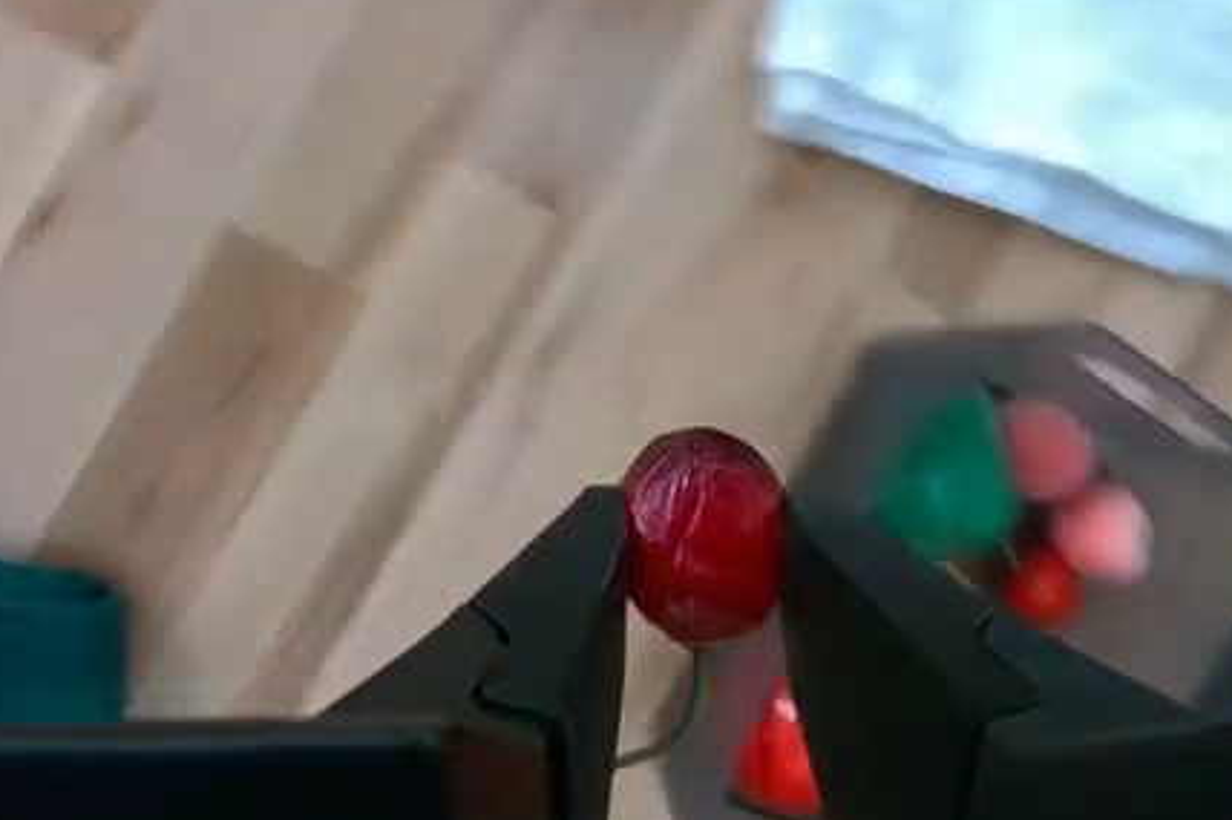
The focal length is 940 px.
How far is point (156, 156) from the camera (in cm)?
25.2
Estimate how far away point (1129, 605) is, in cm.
35.1
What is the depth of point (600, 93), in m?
0.280
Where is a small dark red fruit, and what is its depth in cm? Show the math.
Location: (703, 493)
Edge pixels: (699, 429), (711, 641)
Apparent span = √((711 − 699)² + (641 − 429)²) = 212 px
Physical span ≈ 2.4 cm
Depth = focal length × physical span ÷ apparent span = 940 × 2.4 ÷ 212 = 10.6 cm
